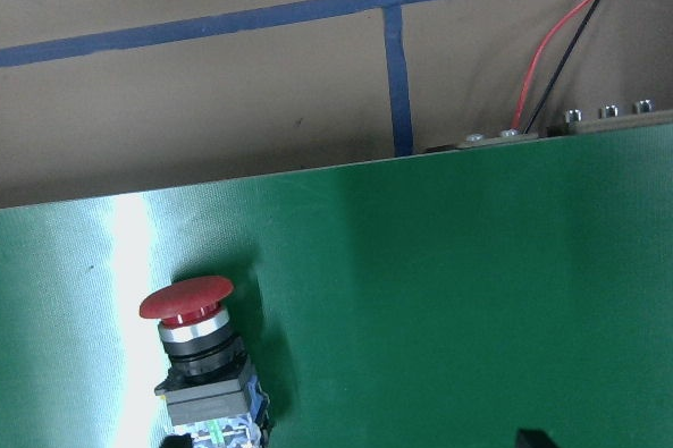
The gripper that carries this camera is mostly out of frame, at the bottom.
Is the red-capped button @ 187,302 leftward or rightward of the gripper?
Left.

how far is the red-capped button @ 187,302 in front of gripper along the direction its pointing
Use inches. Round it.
~2 inches.

